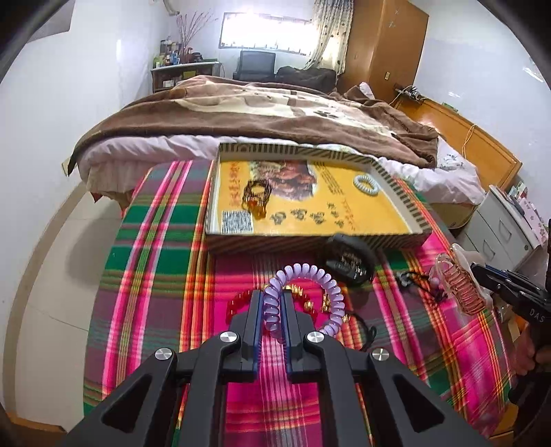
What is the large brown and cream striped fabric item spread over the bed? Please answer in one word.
Blanket
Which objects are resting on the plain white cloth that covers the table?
The tablecloth is multicoloured plaid, not plain white.
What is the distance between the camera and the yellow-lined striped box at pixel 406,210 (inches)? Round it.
13
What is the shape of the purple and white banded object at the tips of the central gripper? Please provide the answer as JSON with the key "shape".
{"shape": "ring"}
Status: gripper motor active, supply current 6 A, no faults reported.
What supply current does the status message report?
The reported supply current is 6 A.
